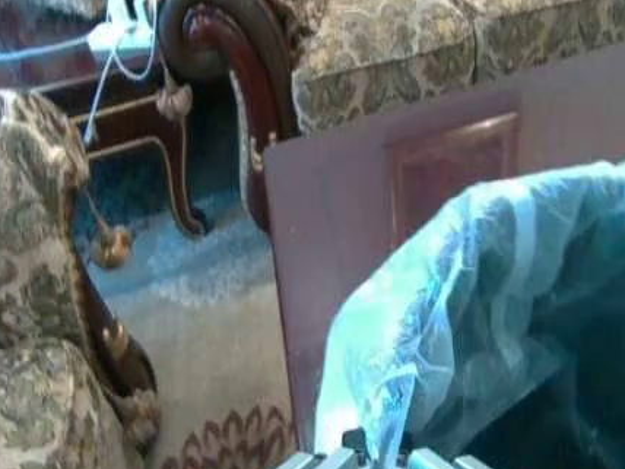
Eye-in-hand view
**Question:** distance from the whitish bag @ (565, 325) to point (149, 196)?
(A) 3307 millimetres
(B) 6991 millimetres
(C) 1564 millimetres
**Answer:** (C)

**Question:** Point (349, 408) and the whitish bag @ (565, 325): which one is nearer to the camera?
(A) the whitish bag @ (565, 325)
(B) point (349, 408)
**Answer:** (B)

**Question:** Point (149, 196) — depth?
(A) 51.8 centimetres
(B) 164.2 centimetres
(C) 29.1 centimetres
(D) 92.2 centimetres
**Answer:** (B)

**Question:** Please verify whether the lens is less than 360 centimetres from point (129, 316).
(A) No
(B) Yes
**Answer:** (B)

